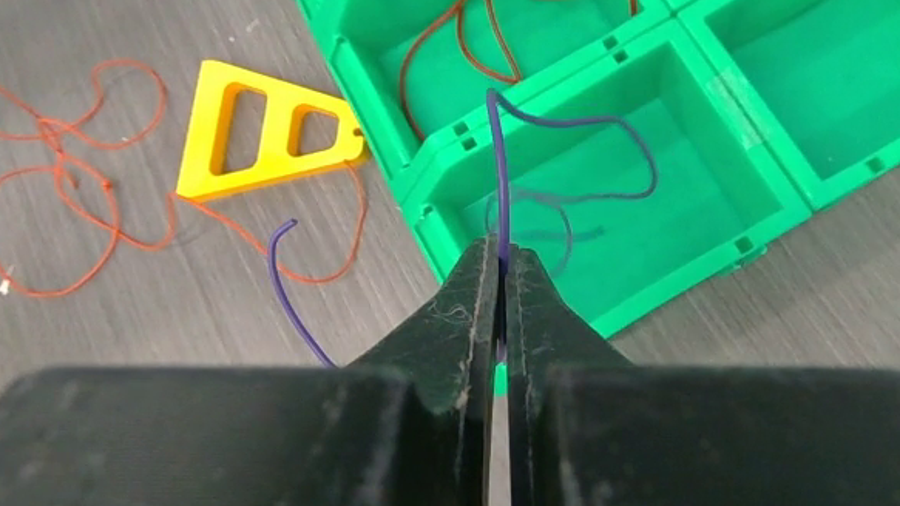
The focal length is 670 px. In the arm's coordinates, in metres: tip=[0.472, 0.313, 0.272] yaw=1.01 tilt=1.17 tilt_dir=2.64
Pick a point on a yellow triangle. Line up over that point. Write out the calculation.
Yellow triangle: at (204, 184)
Going straight down, the gripper lands at: (563, 331)
Offset right in the picture ≈ -0.231 m
Offset up in the picture ≈ 0.093 m
Picture right, in the arm's axes = (cos(yaw), sin(yaw)) = (cos(1.01), sin(1.01)) = (0.532, 0.847)
Picture up, in the arm's axes = (-sin(yaw), cos(yaw)) = (-0.847, 0.532)
Move = offset right × picture right + offset up × picture up = -0.231 × (0.532, 0.847) + 0.093 × (-0.847, 0.532) = (-0.202, -0.146) m
Goal = tip + move = (0.472, 0.313) + (-0.202, -0.146) = (0.270, 0.167) m
Length of the move = √((-0.202)² + (-0.146)²) = 0.249 m
Already lined up (within 0.02 m)? 0.249 ≥ 0.02, so no
